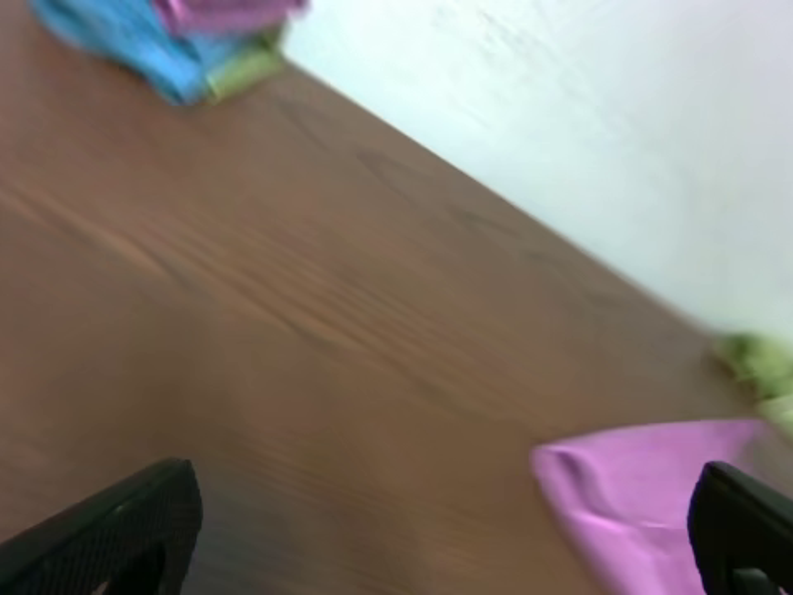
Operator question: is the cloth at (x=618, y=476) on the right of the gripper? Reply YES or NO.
YES.
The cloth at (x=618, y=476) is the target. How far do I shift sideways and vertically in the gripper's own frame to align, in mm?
right by 138, down by 233
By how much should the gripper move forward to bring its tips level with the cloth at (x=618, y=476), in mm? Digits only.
240
